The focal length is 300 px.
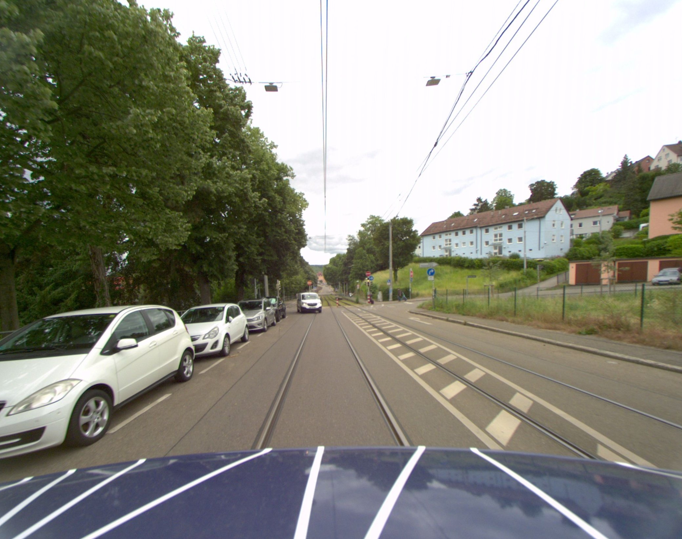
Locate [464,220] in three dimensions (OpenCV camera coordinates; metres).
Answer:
(29.78, -11.60, 76.46)

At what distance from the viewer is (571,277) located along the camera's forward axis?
38.9m

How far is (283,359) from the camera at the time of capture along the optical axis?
7.70m

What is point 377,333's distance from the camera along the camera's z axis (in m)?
11.6

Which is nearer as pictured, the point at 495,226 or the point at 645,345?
the point at 645,345

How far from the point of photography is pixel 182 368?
18.4ft

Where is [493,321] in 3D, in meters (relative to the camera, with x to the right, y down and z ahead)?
(7.21, 2.51, 14.61)

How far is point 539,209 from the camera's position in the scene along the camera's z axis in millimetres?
61464

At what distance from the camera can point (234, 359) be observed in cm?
808

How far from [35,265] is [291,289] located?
47178 millimetres

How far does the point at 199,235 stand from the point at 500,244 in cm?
6687

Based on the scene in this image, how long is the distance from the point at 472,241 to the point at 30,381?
77509mm

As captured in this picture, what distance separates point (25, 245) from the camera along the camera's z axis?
258 inches

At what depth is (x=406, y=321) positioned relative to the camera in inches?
643

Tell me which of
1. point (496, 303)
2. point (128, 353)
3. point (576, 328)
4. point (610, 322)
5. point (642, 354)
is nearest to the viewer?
point (128, 353)

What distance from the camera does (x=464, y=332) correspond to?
12.1 metres

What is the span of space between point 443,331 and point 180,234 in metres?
10.1

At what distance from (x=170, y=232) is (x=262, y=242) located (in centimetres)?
1575

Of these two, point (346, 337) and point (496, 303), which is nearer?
point (346, 337)

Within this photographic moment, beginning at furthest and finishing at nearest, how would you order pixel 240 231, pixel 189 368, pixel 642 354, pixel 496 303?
pixel 240 231 → pixel 496 303 → pixel 642 354 → pixel 189 368

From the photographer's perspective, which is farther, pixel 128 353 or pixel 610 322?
pixel 610 322

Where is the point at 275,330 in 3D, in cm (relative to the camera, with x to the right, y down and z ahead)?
(-330, 304, 1438)

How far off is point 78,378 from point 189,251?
16.2 m
